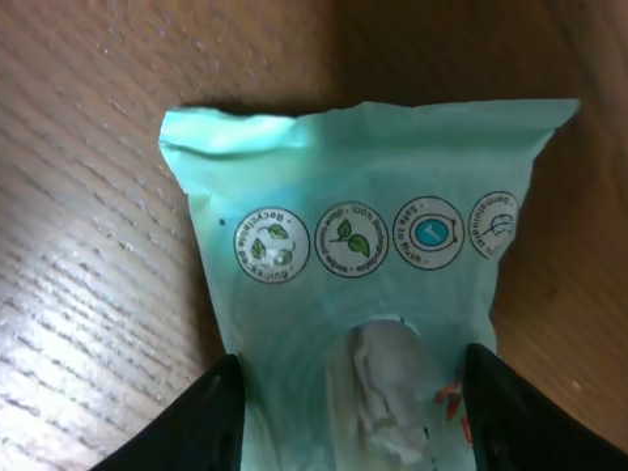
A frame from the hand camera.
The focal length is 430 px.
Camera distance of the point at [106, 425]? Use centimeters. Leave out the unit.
10.7
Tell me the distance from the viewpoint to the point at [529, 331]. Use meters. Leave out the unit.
0.129
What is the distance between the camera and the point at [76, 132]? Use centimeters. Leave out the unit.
9.3
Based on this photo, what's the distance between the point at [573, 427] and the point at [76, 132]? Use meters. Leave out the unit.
0.107
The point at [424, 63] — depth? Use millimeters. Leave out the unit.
106
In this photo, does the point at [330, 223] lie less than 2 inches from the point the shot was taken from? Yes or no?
no
